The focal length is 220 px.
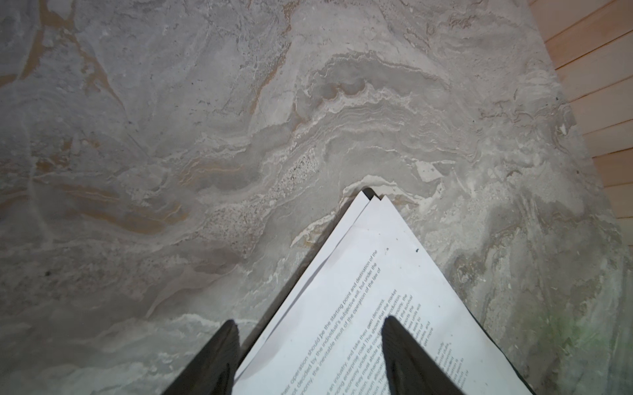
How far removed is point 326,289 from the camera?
15.4cm

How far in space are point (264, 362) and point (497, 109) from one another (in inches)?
14.88

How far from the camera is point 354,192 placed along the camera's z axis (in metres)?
0.179

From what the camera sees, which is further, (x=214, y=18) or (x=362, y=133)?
(x=362, y=133)

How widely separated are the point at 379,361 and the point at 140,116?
0.218m

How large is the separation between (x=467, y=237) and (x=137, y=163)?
0.934 ft

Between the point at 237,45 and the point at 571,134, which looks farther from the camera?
the point at 571,134

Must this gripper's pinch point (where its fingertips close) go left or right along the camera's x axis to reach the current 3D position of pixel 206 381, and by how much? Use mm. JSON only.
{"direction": "left", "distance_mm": 30}

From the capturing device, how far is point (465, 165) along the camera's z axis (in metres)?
0.245

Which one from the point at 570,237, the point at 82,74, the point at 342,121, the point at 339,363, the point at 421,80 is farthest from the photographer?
the point at 570,237

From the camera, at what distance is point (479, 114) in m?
0.272

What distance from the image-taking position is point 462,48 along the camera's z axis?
0.277 m

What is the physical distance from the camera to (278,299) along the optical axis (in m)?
0.143

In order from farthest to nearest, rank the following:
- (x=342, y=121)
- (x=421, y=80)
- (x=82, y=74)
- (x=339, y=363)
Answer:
(x=421, y=80)
(x=342, y=121)
(x=339, y=363)
(x=82, y=74)

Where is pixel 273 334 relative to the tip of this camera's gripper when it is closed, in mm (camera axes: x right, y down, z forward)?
(-22, 25, 42)

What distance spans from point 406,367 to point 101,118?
0.176 m

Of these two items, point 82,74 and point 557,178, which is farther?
point 557,178

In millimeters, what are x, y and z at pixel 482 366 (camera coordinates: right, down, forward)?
(163, 144, 208)

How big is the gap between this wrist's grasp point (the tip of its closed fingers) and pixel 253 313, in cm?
5.5

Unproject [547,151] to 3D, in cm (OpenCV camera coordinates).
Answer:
(36.2, -7.4, 33.7)

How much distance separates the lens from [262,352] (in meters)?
0.132

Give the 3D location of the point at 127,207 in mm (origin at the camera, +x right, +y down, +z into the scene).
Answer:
(-97, 2, 118)

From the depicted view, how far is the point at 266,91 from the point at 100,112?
95 millimetres

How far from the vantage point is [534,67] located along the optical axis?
35.9 cm

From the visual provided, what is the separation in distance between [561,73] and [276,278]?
2.149 ft

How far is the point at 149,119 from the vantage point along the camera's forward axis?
0.418 feet

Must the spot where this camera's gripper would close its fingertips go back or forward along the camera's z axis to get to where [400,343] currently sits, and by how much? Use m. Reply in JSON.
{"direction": "back", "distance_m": 0.018}
